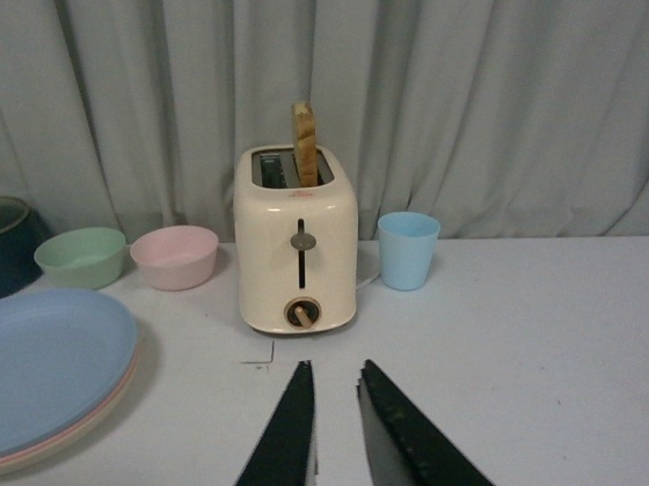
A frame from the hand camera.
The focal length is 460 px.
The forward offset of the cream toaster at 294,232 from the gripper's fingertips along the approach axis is 33cm.
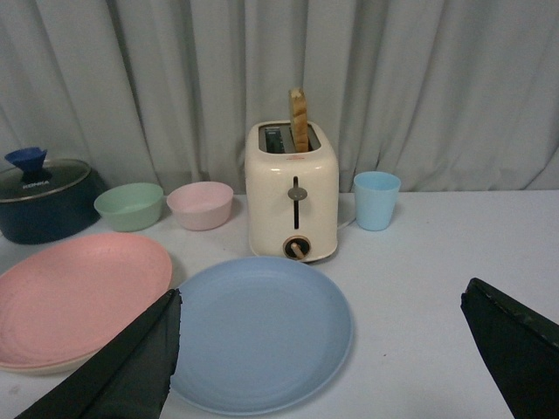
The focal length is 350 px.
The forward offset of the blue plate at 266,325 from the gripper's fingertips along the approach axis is 22cm.
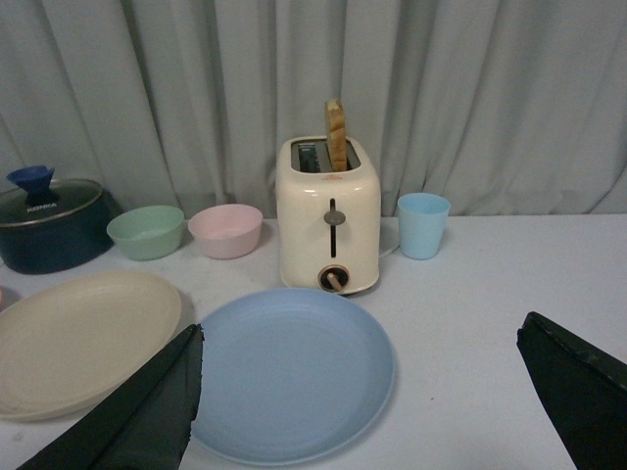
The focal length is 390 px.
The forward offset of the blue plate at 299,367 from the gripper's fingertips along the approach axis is 22cm.
